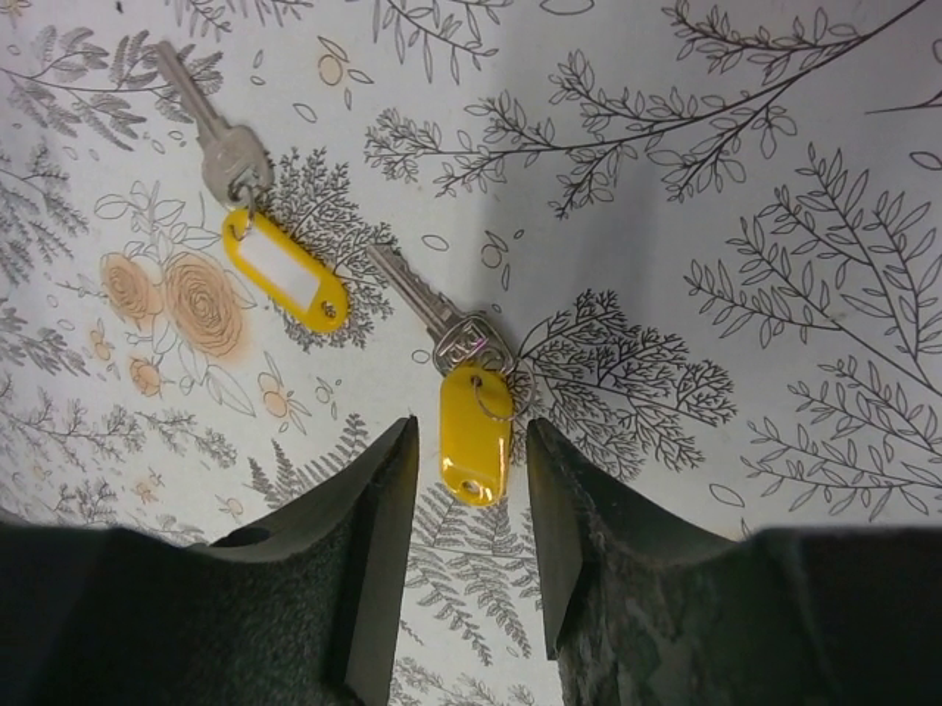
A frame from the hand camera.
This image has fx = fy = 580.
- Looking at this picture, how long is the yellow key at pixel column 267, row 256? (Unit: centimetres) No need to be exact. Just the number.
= 5
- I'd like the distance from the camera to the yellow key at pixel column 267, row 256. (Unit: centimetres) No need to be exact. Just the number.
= 18
